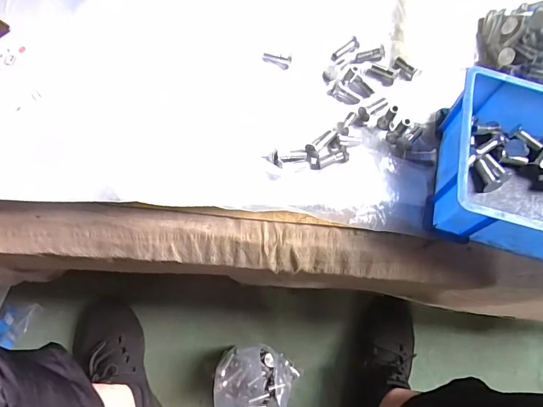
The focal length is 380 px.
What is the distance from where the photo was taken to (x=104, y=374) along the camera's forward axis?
53.3 cm

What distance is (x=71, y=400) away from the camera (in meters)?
0.408

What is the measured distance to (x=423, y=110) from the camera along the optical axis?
1.493ft

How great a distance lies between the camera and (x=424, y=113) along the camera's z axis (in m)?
0.454

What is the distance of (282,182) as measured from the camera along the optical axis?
15.57 inches

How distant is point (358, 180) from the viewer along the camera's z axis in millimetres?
397

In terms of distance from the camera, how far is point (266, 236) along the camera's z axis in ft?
1.302

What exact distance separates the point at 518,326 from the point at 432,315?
16.4 centimetres

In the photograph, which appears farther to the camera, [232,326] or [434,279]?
[232,326]

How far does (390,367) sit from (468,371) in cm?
20.8

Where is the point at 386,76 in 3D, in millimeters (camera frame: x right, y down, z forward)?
(140, -155, 463)

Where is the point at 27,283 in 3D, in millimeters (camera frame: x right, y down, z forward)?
(-411, 135, 640)

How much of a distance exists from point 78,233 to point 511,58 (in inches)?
20.83

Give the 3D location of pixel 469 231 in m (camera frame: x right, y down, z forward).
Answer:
(0.192, 0.027, 0.369)

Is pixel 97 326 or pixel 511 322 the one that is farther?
pixel 511 322

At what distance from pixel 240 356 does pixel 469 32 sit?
546mm

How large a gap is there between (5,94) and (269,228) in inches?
11.01

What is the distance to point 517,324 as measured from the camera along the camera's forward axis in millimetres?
685

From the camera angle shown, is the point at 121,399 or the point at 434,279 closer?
the point at 434,279

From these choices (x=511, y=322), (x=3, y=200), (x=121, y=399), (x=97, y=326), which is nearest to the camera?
(x=3, y=200)

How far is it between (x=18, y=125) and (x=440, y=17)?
512 millimetres

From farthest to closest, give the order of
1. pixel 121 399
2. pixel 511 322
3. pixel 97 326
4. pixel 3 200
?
pixel 511 322 → pixel 97 326 → pixel 121 399 → pixel 3 200

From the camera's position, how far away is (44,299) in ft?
2.139
